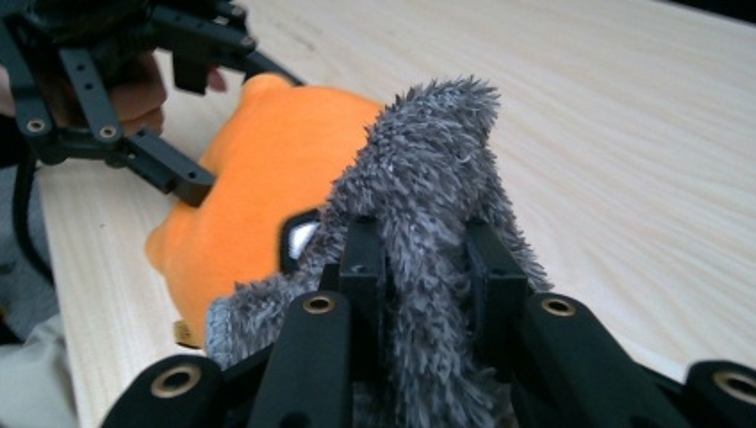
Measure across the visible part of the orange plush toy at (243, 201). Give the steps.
Actual size ≈ 10.5 cm
Endpoints: (175, 301), (322, 88)
Size in pixels = √((322 - 175)² + (301 - 88)²) = 259 px
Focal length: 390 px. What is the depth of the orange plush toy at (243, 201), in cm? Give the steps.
Distance = focal length × actual size / size in pixels = 390 × 10.5 / 259 = 15.8 cm
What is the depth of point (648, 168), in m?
0.255
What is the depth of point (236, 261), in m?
0.139
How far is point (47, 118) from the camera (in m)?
0.148
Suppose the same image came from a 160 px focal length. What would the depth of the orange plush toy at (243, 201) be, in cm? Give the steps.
Distance = focal length × actual size / size in pixels = 160 × 10.5 / 259 = 6.5 cm
